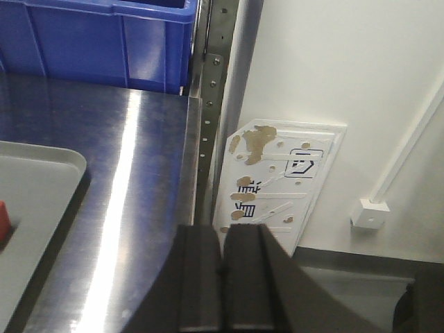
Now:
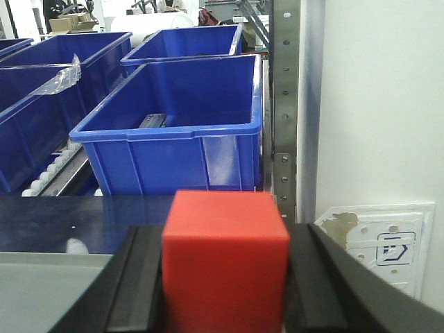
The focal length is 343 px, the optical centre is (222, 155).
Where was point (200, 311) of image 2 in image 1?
on the gripper
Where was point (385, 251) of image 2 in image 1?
[294, 165]
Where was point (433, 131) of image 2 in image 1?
[364, 55]
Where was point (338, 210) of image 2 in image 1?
[260, 123]
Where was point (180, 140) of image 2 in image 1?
[96, 15]
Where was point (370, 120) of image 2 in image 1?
[309, 33]
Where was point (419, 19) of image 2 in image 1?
out of view
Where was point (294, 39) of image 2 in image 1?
out of view
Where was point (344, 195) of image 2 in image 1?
[268, 108]
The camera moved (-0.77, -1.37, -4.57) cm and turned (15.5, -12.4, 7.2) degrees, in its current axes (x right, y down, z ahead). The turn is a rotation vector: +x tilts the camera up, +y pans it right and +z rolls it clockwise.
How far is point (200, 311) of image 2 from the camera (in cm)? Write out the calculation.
Match in image 1: it moves with the camera, so can't triangulate
Depth by eye ≈ 7.3 cm
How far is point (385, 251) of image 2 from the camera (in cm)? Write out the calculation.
Match in image 1: (294, 165)
Lens distortion: small
Without the rotation = (294, 165) rotated by (-15.5, 12.4, -7.2) degrees = (389, 250)
Parallax in x = 389 - 385 = 4 px, too small to triangulate
Depth by eye ≈ 85.9 cm
